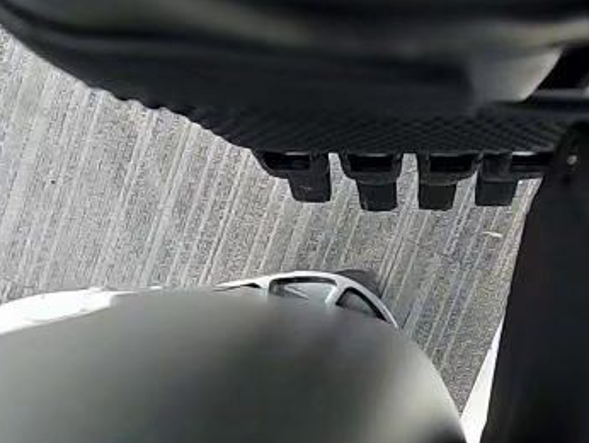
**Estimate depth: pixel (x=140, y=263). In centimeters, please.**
66.8 centimeters.

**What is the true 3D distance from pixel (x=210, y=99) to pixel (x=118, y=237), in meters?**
0.631 meters.

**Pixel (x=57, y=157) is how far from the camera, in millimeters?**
688 millimeters.

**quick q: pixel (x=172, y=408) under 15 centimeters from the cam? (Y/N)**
Y.

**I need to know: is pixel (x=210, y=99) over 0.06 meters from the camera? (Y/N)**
Y.

